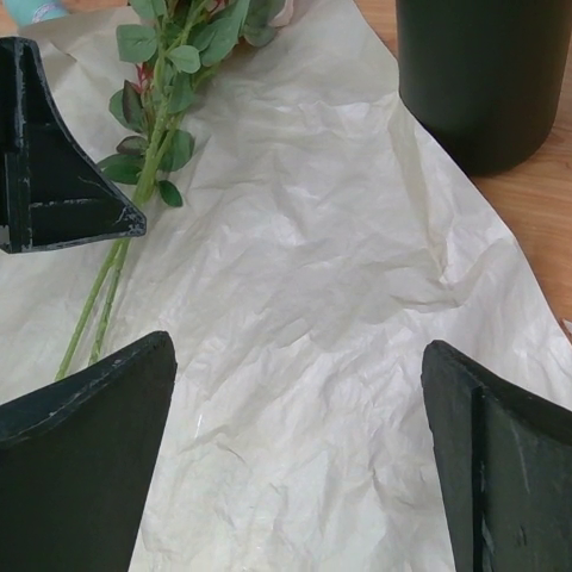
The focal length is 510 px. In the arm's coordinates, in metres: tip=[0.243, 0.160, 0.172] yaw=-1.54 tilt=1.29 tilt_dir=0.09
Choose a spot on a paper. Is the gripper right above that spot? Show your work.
Paper: at (334, 256)
Spot straight below the gripper: (366, 418)
Gap right in the picture ≈ -0.017 m
Gap up in the picture ≈ 0.103 m
Picture right, in the arm's axes = (cos(yaw), sin(yaw)) = (cos(-1.54), sin(-1.54)) = (0.031, -1.000)
Picture up, in the arm's axes = (-sin(yaw), cos(yaw)) = (1.000, 0.031)
Move = gap right × picture right + gap up × picture up = -0.017 × (0.031, -1.000) + 0.103 × (1.000, 0.031) = (0.102, 0.020) m
Goal = tip + move = (0.243, 0.160) + (0.102, 0.020) = (0.345, 0.180) m
Length of the move = √(0.102² + 0.020²) = 0.104 m
Lined up (within 0.02 m)? 0.104 ≥ 0.02, so no
